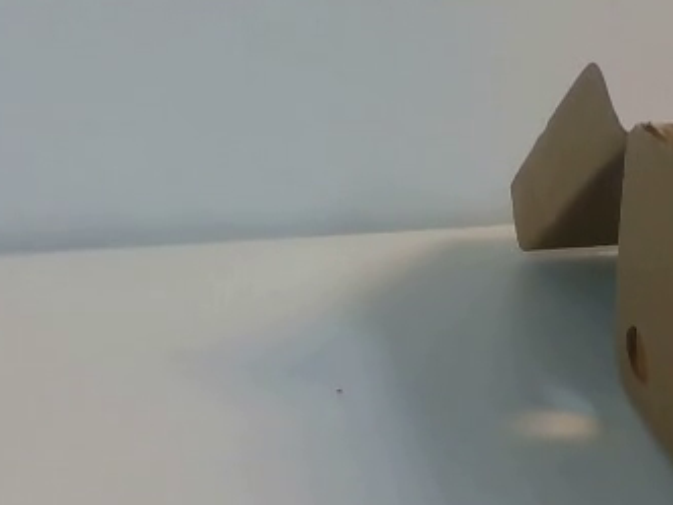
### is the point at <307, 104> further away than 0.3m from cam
yep

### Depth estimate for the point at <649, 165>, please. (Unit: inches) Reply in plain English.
The point at <649, 165> has a depth from the camera of 21.2in.

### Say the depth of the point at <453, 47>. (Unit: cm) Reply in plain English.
The estimated depth of the point at <453, 47> from the camera is 75.1cm.

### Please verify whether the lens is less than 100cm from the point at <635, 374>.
yep

